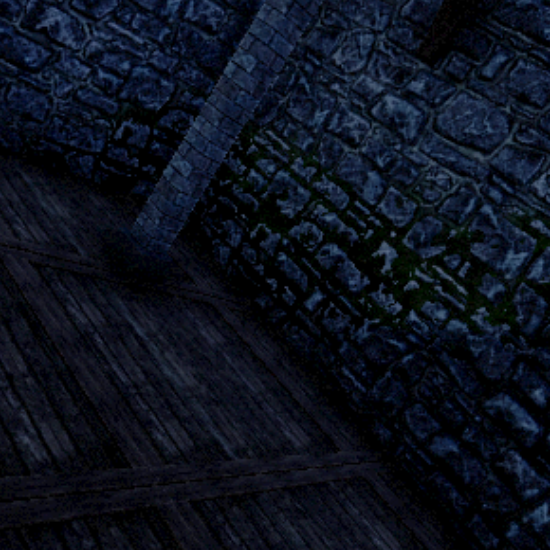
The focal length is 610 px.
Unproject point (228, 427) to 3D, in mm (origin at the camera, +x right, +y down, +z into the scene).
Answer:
(-437, 1421, 5421)

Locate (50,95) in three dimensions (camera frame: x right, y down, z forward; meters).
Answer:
(-2.98, -2.29, 8.24)

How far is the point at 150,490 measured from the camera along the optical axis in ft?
12.9

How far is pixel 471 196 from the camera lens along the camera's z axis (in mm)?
7591

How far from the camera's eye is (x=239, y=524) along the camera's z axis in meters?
4.27

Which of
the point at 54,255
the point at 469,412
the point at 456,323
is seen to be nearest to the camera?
the point at 54,255

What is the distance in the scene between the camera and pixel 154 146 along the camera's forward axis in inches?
383

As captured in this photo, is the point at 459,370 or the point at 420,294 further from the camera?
the point at 420,294

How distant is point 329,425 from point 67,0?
596cm

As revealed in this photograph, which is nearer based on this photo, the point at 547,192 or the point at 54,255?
the point at 54,255

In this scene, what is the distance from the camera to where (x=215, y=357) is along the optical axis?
6.59 m

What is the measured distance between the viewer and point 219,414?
18.1 ft

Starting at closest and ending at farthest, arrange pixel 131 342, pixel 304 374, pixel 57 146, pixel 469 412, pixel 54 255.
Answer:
1. pixel 131 342
2. pixel 54 255
3. pixel 469 412
4. pixel 304 374
5. pixel 57 146

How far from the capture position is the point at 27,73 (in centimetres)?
790

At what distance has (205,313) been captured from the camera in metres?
7.56

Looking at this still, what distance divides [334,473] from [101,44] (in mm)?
6204

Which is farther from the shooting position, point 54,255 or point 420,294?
point 420,294

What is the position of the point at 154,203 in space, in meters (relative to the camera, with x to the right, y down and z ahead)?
(-1.38, -0.76, 6.94)

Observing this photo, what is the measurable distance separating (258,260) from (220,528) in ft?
18.1

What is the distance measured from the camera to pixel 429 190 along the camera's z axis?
26.0 ft

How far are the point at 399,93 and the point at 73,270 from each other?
191 inches

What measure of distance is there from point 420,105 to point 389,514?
510cm

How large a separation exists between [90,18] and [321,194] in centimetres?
371
